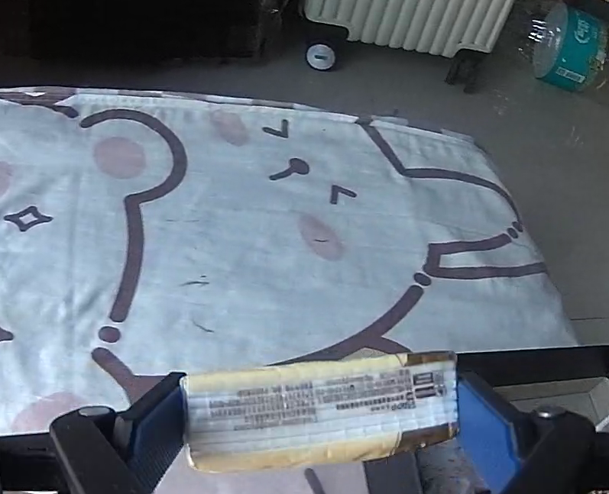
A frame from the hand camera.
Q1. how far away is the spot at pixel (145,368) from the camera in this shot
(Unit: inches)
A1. 13.2

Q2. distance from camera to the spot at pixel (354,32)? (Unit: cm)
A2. 89.6

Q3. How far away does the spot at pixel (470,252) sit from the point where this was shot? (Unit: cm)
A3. 46.2

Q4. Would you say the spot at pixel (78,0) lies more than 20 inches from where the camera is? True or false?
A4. True.

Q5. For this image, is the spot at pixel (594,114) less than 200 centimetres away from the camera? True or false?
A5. True.

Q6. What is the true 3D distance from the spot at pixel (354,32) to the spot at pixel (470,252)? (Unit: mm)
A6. 566

